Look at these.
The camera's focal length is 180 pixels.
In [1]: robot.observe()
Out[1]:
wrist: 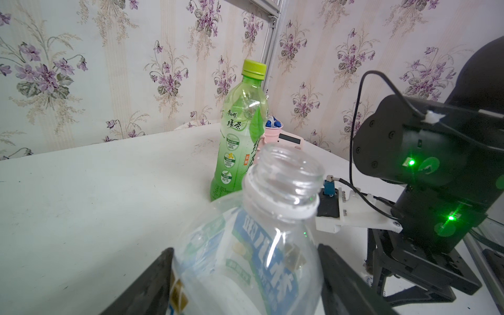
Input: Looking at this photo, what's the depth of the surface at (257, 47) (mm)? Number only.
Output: 712
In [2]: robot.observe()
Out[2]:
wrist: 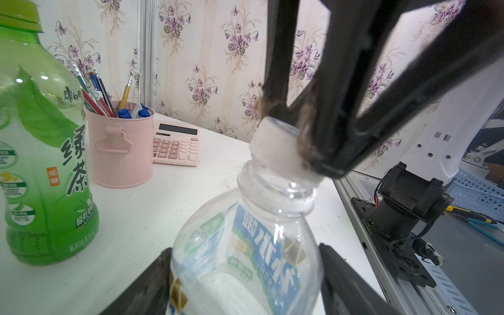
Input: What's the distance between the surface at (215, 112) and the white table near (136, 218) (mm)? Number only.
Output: 501
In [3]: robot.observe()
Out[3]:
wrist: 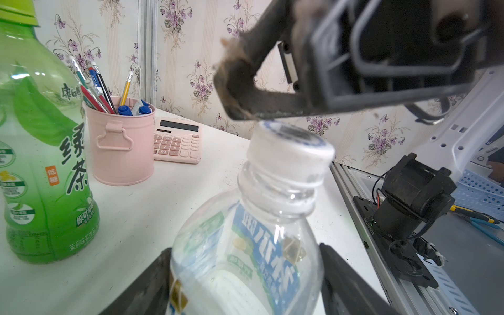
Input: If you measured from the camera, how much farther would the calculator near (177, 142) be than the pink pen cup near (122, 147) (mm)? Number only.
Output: 163
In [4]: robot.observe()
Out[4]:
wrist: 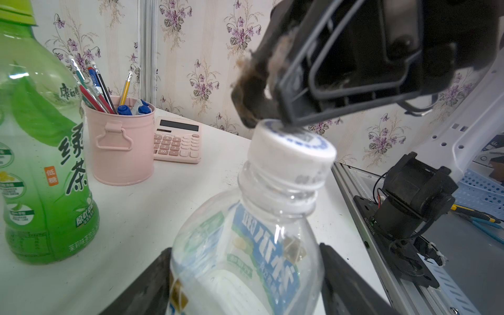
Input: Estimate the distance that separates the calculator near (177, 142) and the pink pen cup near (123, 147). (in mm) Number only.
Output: 164
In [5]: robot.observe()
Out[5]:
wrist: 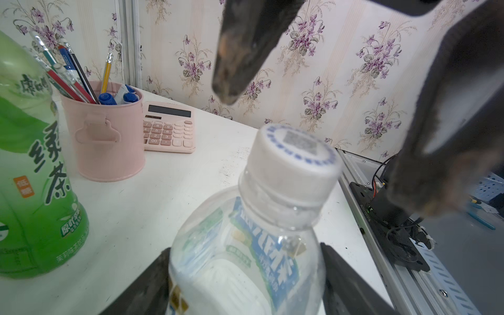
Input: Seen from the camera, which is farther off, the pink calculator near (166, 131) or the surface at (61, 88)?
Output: pink calculator near (166, 131)
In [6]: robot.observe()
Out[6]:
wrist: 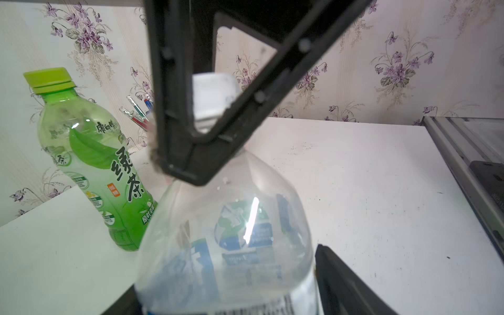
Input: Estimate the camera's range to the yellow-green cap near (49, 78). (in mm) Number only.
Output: 161
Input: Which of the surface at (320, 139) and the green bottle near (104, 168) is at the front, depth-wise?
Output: green bottle near (104, 168)
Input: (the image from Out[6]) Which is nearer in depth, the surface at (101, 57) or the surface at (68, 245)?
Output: surface at (68, 245)
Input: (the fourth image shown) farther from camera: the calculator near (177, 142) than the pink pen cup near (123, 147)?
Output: yes
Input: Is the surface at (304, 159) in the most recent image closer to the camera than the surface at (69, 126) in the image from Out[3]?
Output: no
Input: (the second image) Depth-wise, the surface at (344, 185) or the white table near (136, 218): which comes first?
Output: white table near (136, 218)
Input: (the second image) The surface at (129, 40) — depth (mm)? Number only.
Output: 577
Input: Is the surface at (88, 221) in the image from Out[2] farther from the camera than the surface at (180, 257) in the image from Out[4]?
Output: yes
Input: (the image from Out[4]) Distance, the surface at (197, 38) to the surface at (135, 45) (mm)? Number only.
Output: 214
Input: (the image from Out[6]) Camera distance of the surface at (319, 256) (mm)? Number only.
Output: 85
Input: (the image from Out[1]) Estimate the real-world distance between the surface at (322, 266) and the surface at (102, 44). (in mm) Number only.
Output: 482
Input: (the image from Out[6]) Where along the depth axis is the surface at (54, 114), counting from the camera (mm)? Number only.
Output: 167
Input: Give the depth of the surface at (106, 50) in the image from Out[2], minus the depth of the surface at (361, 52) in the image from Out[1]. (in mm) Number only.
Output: -78
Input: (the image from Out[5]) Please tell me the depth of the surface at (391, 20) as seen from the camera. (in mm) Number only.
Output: 488
